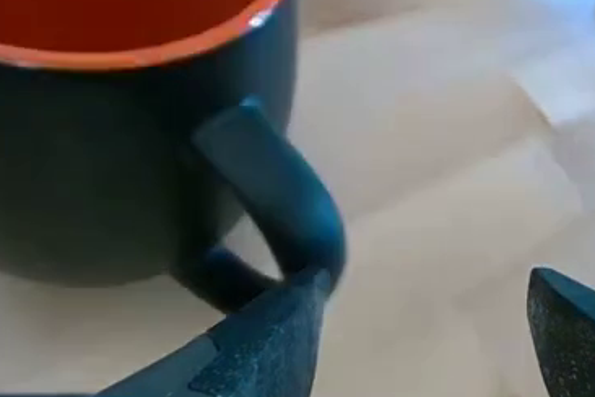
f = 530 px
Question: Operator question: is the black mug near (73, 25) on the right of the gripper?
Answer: no

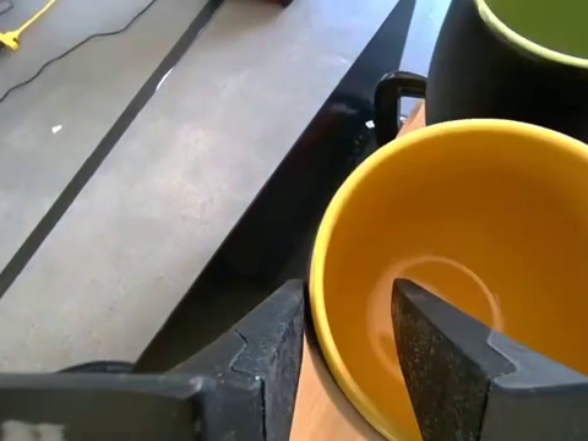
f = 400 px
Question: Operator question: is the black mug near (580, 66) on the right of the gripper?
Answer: yes

